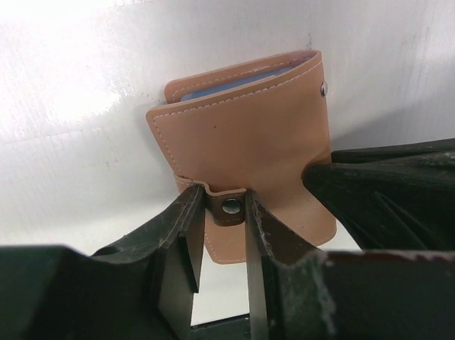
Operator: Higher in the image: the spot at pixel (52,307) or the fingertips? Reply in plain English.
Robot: In the image, the fingertips appear higher than the spot at pixel (52,307).
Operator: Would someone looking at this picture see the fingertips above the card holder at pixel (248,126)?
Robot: No.
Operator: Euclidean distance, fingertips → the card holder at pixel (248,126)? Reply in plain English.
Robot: The card holder at pixel (248,126) is 1.6 inches away.
